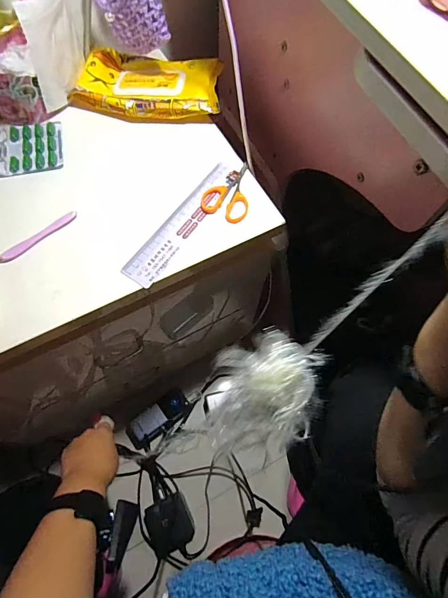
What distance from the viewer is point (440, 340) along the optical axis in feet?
0.710

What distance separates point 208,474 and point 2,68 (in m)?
0.741

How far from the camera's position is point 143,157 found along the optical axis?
58.1cm

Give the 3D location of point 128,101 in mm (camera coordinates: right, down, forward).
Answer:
(-126, -260, 474)

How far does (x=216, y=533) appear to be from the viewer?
71.9cm

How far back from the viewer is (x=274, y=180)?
1.826ft

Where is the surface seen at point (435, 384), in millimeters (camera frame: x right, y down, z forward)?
(132, 54, 225)

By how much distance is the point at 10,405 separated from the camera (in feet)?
2.441

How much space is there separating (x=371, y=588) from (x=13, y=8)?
604 mm

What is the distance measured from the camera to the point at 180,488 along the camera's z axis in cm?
72.7

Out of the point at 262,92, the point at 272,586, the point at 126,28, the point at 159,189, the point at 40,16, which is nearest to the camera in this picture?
the point at 272,586

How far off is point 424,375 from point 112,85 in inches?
20.64

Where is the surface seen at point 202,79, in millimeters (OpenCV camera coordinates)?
(-30, -300, 491)

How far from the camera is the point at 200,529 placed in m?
0.718

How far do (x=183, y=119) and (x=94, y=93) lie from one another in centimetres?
12.2

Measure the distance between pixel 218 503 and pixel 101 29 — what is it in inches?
33.60

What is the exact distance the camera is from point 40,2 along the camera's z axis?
15.32 inches

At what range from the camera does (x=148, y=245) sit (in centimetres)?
41.9

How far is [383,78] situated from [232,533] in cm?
79.0

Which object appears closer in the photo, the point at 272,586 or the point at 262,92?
the point at 272,586

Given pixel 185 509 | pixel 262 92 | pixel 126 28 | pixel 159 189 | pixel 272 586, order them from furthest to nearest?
pixel 185 509
pixel 159 189
pixel 262 92
pixel 126 28
pixel 272 586

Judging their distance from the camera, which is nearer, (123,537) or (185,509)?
(123,537)

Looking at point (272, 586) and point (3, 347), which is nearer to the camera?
point (272, 586)
